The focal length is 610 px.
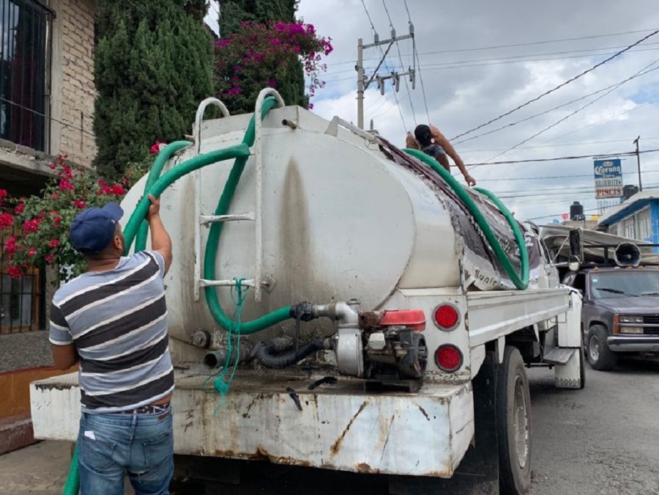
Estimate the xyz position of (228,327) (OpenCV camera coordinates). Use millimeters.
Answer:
(-575, 452, 3452)

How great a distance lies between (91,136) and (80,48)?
3.88 ft

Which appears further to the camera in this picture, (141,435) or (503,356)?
(503,356)

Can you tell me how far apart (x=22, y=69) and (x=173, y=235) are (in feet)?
16.0

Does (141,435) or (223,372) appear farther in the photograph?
(223,372)

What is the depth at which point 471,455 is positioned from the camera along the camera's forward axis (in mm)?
3773

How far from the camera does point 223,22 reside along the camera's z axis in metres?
11.4

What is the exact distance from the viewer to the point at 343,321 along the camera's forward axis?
3017 mm

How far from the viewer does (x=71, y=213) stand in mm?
5113

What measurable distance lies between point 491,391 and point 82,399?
2419 mm

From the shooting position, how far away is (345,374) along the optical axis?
2.97 metres

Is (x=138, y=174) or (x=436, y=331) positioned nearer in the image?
(x=436, y=331)

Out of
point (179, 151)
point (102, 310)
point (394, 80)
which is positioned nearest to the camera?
point (102, 310)

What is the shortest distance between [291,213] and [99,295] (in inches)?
52.4

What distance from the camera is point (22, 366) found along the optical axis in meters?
6.50

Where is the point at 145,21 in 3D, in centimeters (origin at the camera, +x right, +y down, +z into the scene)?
(-215, -263, 707)

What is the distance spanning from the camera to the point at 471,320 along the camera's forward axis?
3.16 m

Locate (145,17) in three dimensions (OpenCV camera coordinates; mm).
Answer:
(-2170, -2701, 7136)

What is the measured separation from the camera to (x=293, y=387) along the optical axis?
320 cm

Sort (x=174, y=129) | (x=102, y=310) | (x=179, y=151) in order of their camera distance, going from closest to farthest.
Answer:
1. (x=102, y=310)
2. (x=179, y=151)
3. (x=174, y=129)

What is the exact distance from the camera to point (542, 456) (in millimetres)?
5529

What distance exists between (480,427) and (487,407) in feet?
0.41

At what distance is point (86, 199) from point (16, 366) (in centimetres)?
233
